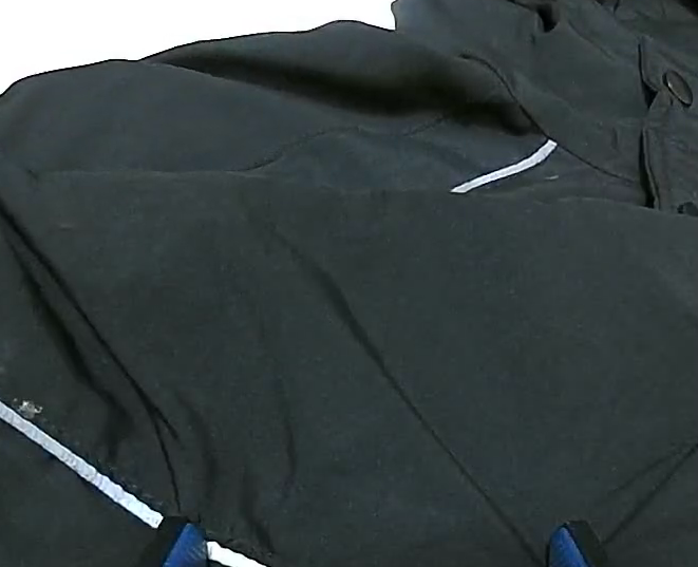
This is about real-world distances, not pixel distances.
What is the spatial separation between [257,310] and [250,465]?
4.1cm

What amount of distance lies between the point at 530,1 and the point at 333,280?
165 millimetres

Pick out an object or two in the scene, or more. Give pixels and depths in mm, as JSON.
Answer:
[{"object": "snap button", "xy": [675, 81], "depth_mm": 217}]

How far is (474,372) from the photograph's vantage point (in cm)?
15.1

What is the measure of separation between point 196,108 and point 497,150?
0.100 metres

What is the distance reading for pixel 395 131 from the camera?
0.209 meters

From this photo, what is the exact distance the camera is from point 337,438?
0.475 feet

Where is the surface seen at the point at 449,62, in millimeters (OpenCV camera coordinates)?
(33, -76, 212)

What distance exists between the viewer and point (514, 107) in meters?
0.206

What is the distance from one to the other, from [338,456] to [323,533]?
18mm

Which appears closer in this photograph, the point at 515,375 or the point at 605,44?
the point at 515,375

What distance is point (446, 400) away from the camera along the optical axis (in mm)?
148

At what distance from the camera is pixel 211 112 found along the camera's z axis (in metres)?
0.209

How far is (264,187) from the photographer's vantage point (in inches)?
7.21

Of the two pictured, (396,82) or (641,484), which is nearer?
(641,484)

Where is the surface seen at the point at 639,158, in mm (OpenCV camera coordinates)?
(95, -44, 197)

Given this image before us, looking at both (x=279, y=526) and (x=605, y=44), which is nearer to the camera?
(x=279, y=526)

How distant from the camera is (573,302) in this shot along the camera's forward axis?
15.9cm
